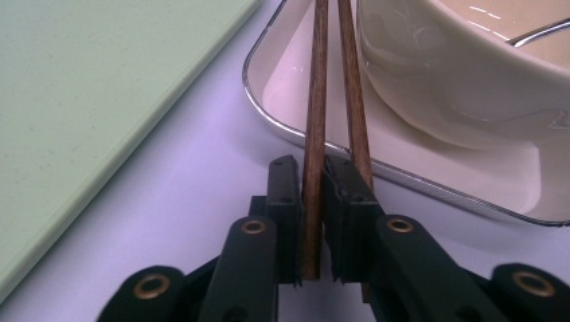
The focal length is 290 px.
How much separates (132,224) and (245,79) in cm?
7.1

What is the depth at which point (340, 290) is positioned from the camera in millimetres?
106

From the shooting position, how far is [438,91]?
0.093 meters

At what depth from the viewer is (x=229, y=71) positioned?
0.146 metres

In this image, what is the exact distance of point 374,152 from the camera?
0.132 meters

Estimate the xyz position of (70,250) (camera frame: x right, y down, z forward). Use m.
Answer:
(-0.075, 0.031, 0.102)

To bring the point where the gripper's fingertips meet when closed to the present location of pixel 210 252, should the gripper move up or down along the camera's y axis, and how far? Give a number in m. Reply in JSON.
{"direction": "down", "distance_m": 0.027}

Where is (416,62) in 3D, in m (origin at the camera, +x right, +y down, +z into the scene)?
(0.041, -0.031, 0.091)

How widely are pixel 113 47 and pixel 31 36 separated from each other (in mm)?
38

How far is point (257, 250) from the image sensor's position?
0.061m

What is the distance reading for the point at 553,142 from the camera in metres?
0.136

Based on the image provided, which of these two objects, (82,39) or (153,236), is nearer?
(153,236)

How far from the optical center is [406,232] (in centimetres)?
6.5

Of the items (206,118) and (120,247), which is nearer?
(120,247)

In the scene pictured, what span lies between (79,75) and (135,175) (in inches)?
2.28

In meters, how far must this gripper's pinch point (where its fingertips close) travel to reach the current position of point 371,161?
0.028

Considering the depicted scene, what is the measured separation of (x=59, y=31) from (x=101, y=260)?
0.116m

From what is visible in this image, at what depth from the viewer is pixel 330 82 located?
0.148 metres

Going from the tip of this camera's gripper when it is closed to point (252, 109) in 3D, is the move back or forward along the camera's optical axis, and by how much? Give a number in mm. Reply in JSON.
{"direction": "forward", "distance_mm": 25}

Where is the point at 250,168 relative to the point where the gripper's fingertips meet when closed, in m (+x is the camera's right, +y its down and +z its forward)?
(-0.023, -0.003, 0.012)

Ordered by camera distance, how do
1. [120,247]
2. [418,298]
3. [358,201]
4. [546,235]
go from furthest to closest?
[546,235] > [120,247] > [358,201] > [418,298]

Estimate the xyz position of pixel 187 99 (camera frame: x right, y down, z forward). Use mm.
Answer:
(-45, -28, 136)

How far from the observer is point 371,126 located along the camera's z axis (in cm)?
13.8

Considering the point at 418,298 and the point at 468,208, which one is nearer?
the point at 418,298

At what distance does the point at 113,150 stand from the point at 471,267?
15.1 cm

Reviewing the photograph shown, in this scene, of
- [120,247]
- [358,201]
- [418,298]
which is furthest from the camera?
[120,247]

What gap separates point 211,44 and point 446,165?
0.128m
